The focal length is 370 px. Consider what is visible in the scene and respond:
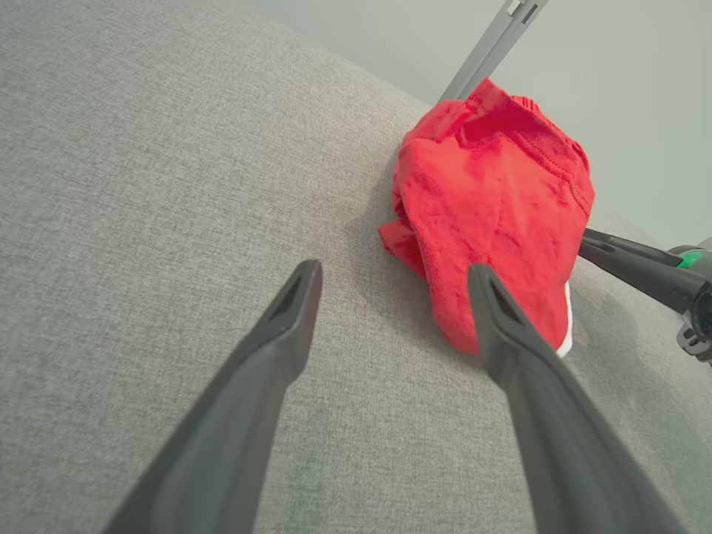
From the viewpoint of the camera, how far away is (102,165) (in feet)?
0.546

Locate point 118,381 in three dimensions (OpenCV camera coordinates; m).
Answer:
(-0.083, 0.040, 0.131)

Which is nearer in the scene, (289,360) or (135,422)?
(289,360)

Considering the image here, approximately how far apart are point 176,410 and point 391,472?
9.2 centimetres

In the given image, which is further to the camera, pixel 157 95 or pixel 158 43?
pixel 158 43

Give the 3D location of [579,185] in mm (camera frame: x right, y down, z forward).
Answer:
(128, -46, 197)

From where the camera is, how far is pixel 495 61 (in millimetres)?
643

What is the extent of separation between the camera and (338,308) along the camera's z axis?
0.602 feet

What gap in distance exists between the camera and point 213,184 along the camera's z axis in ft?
0.618

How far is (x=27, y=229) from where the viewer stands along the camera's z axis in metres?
0.140

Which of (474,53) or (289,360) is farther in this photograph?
(474,53)

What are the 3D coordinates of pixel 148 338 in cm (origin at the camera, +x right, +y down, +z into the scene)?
(-7.8, 2.7, 14.1)

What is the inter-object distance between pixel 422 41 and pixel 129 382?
69.3 cm

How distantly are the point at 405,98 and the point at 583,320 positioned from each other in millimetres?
283

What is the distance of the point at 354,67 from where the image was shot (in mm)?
375

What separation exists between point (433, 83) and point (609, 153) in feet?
1.488

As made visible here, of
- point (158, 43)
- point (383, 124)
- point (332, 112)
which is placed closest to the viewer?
point (158, 43)

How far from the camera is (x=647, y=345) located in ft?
1.013

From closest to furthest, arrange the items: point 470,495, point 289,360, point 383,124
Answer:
point 289,360 → point 470,495 → point 383,124

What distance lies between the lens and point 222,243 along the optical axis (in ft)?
0.568

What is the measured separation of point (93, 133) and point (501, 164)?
0.206 metres

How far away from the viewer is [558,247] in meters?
0.200

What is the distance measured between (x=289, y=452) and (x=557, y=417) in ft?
0.368
